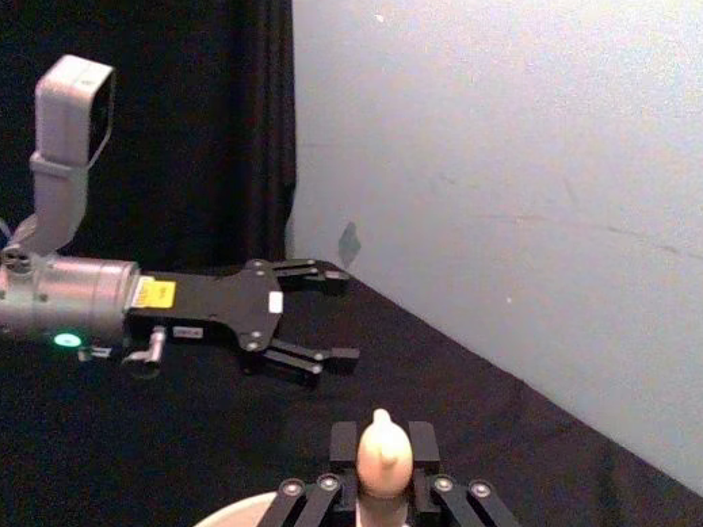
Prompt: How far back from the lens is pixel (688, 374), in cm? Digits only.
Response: 40.5

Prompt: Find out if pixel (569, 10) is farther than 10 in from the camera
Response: Yes

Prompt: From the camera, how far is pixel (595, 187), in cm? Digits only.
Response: 46.0

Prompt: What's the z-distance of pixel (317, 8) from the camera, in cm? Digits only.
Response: 85.1

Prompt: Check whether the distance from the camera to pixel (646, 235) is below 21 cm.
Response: No

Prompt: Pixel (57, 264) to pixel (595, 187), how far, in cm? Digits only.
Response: 42.0

